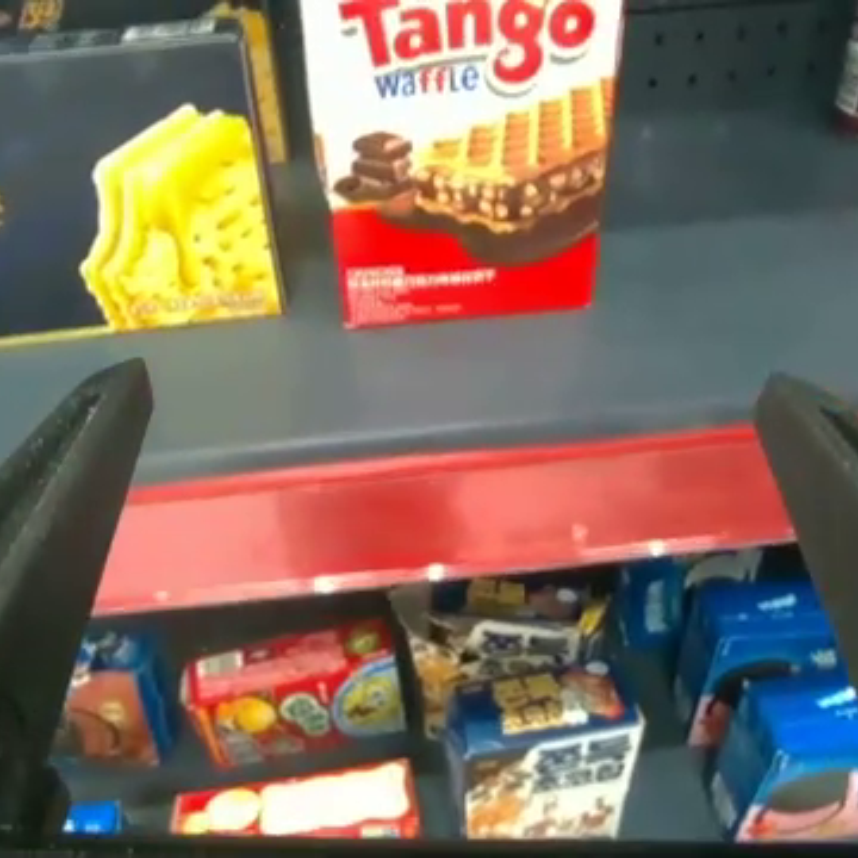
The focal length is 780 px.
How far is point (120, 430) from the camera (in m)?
0.113
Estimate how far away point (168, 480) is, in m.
0.249
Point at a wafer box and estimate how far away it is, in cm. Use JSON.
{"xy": [461, 146], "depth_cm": 25.4}
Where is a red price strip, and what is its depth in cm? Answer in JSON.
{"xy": [415, 515], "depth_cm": 25.0}
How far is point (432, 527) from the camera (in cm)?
25.2
